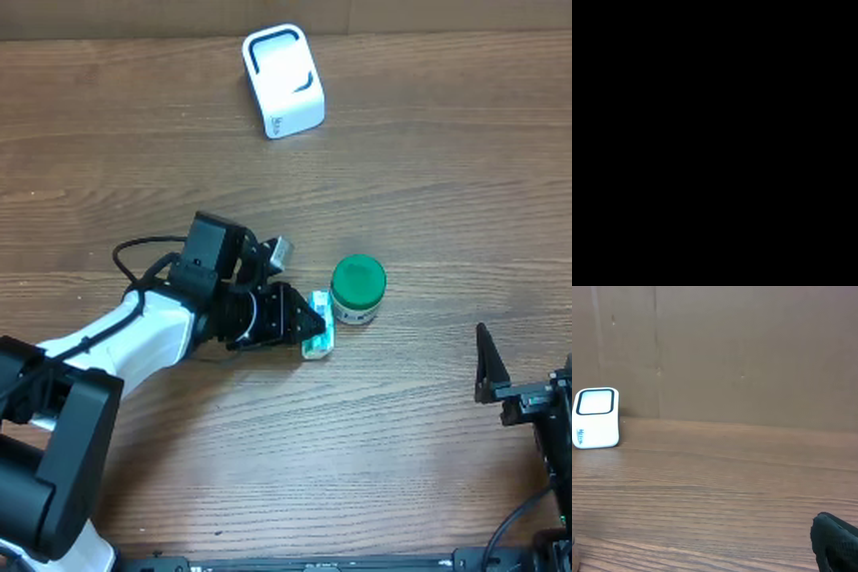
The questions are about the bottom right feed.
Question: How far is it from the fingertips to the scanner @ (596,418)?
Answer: 448 mm

